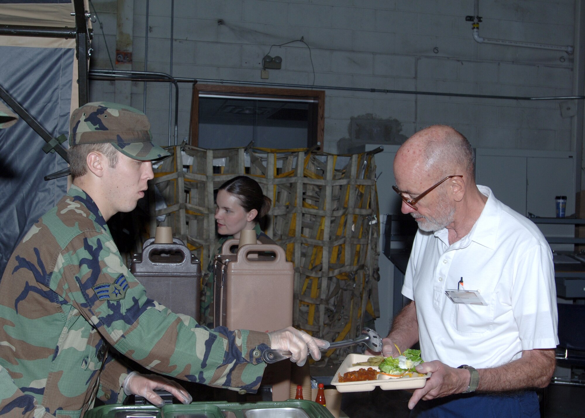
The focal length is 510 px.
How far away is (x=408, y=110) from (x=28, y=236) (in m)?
5.67

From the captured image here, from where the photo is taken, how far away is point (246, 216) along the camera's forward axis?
3373 mm

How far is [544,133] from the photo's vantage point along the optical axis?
22.6 ft

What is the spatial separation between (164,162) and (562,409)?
174 inches

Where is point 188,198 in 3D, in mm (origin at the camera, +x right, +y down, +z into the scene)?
(-1051, -109, 5148)

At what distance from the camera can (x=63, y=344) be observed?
1.46 meters

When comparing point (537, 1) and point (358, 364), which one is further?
point (537, 1)

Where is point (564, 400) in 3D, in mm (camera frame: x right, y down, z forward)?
(2630, 1852, 4918)

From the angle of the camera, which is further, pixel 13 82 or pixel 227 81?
pixel 227 81

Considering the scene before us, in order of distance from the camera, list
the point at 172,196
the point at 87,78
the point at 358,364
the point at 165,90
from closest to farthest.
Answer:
the point at 358,364 < the point at 87,78 < the point at 172,196 < the point at 165,90

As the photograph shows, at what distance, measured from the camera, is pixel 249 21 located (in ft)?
20.0

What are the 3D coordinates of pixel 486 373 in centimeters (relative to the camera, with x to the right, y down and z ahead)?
(64, 54, 168)

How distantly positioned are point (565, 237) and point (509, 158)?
3.41 ft

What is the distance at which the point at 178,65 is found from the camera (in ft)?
19.6

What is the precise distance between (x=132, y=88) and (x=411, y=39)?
3519 millimetres

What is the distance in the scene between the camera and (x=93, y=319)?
1.40m

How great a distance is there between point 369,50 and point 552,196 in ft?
9.20

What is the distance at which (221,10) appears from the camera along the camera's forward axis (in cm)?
602

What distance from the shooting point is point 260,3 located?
6.11 metres

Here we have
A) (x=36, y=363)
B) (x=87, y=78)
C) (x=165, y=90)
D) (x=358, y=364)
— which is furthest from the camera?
(x=165, y=90)

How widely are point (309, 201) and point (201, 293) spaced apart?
1910mm

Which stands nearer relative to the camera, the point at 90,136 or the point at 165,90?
the point at 90,136

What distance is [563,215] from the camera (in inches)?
219
